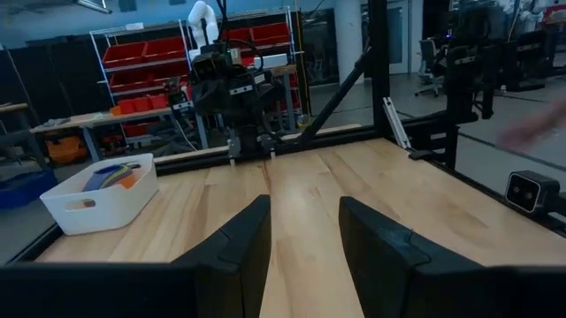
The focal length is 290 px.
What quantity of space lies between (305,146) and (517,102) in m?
4.642

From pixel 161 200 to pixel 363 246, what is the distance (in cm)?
58.8

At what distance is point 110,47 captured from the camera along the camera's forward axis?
376.7cm

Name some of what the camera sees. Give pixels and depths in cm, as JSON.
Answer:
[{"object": "basket", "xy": [94, 201], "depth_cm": 48.9}]

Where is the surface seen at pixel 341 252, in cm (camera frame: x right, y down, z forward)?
(7.4, 11.7, 37.2)

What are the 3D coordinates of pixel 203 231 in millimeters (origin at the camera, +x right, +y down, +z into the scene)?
(-131, 113, 462)

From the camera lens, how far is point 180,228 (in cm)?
48.4

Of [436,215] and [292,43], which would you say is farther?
[292,43]

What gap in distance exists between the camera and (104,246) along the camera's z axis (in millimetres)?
463

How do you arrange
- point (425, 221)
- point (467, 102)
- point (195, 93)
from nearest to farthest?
point (425, 221) → point (195, 93) → point (467, 102)

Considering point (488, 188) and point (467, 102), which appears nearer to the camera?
point (488, 188)

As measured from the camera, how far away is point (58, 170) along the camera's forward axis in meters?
3.899

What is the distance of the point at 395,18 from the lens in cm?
533.6

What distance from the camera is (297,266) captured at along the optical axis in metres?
0.358

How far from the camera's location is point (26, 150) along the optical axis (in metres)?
3.565

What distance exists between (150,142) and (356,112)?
306.5cm

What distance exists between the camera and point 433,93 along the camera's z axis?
518.1 cm

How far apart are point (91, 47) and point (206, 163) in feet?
13.518
